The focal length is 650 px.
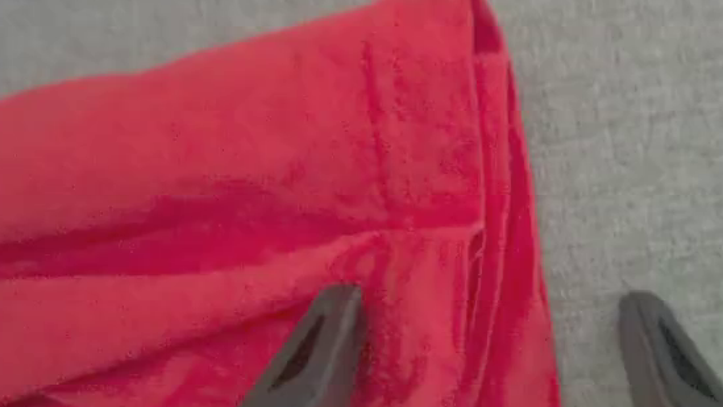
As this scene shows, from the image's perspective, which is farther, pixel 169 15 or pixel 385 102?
pixel 169 15

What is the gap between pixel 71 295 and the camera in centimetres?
12.8

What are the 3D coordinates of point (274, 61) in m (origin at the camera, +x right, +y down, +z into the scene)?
(-0.014, -0.024, 0.118)

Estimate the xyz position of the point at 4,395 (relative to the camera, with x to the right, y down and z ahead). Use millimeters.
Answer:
(-65, 36, 129)

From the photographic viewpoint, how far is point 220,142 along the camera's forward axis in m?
0.117

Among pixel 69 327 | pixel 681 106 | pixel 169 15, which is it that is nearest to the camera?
pixel 681 106

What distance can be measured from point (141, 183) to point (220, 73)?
0.078 ft

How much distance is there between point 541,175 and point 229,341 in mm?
62

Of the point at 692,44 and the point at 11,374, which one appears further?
the point at 11,374

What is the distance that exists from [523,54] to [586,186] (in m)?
0.028

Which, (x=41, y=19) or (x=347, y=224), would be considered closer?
(x=347, y=224)

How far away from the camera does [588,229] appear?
0.104m

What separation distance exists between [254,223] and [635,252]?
0.065 m

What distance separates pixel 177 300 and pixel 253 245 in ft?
0.054

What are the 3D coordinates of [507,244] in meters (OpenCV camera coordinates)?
(0.024, 0.007, 0.103)

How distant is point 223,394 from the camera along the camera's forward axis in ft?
0.377

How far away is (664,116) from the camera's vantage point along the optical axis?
0.105 m

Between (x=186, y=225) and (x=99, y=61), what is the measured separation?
0.056 meters

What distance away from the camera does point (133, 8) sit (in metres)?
0.159

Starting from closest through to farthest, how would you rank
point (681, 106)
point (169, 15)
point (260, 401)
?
1. point (260, 401)
2. point (681, 106)
3. point (169, 15)

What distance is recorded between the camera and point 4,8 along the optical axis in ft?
0.579

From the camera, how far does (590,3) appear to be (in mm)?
117

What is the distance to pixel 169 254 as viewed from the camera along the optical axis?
12.4 centimetres
